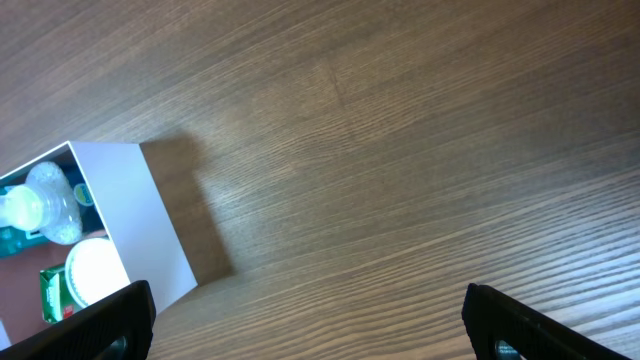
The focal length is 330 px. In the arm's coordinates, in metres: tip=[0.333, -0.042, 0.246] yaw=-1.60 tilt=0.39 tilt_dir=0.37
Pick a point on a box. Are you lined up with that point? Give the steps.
Box: pixel (112, 164)
Going straight down, the gripper lands at: (356, 195)
Gap right in the image ≈ -0.258 m
Gap up in the image ≈ 0.032 m
Image right, in the arm's axes = (cos(yaw), sin(yaw)) = (cos(-1.60), sin(-1.60)) = (-0.029, -1.000)
Image up, in the arm's axes = (-sin(yaw), cos(yaw)) = (1.000, -0.029)
Move = gap right × image right + gap up × image up = -0.258 × (-0.029, -1.000) + 0.032 × (1.000, -0.029) = (0.039, 0.257) m
Target = tip + move = (0.333, -0.042) + (0.039, 0.257) = (0.372, 0.215) m
Length of the move = √(0.039² + 0.257²) = 0.260 m
Lined up (within 0.02 m)? 0.260 ≥ 0.02, so no
